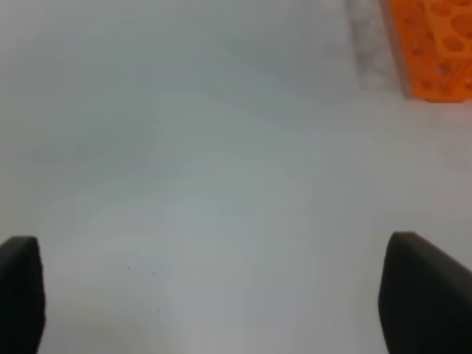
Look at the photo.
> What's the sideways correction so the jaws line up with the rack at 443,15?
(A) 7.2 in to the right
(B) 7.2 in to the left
(A)
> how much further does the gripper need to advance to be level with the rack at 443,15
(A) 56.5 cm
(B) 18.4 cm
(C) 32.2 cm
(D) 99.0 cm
(C)
